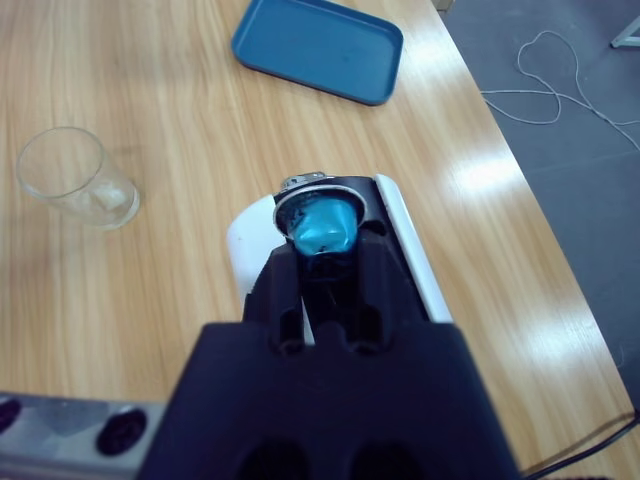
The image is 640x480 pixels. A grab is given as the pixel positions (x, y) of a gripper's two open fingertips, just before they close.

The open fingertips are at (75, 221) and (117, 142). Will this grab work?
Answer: Yes

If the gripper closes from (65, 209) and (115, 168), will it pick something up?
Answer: No

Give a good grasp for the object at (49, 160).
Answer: [[37, 209], [115, 146]]

